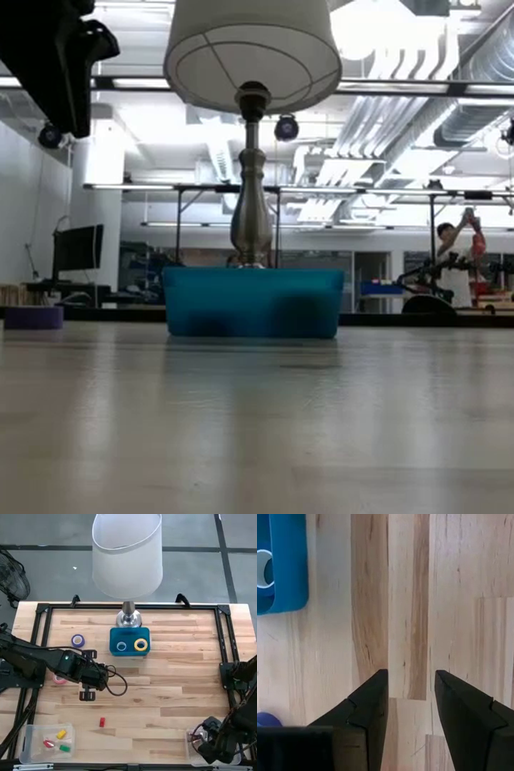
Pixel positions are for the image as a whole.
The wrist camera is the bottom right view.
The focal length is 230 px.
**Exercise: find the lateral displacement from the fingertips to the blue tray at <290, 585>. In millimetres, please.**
Left 117 millimetres

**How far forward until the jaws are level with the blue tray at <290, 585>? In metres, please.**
Roughly 0.15 metres

